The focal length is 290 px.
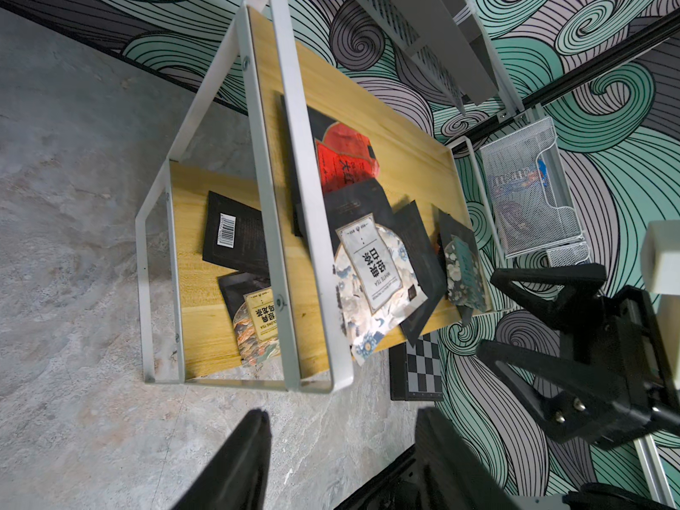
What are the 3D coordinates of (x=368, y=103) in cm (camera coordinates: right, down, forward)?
(2.4, -12.0, 24.5)

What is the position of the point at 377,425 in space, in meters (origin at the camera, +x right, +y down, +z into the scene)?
(0.081, 0.346, 0.614)

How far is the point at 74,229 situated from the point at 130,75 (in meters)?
0.25

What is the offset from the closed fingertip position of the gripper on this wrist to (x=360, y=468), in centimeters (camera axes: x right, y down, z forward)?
(3.8, 34.0, 45.7)

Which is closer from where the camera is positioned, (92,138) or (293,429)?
(92,138)

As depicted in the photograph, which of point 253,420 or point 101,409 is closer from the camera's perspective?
point 253,420

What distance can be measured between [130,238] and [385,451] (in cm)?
60.8

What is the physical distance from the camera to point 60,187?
1.150ft

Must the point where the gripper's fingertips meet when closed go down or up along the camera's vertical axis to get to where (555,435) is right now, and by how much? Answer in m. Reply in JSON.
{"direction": "down", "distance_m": 0.072}

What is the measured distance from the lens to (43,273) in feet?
1.05

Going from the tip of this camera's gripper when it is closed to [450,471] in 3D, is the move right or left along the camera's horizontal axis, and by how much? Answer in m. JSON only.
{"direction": "right", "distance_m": 0.025}

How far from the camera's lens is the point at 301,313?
14.0 cm

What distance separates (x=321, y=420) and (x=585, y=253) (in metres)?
0.64

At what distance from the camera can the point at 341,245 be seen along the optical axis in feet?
0.52

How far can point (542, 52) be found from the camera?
606 mm

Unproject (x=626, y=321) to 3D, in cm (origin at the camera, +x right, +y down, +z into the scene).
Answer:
(21.6, 4.7, 21.2)

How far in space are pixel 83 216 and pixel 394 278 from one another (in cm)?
39.7

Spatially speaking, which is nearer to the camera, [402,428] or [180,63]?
[180,63]

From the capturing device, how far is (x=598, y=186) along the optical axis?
2.133ft

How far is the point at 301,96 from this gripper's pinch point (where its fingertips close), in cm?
13.6

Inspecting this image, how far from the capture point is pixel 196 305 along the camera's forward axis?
270 millimetres

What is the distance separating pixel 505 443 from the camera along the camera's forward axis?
74.0 cm

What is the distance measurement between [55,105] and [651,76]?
106.2 centimetres

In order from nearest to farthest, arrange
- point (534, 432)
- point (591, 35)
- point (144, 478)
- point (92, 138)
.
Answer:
point (144, 478)
point (92, 138)
point (591, 35)
point (534, 432)

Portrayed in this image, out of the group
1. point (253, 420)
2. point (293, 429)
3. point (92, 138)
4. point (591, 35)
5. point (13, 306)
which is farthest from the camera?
point (591, 35)

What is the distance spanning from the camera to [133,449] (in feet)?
1.09

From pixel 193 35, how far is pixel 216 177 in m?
0.29
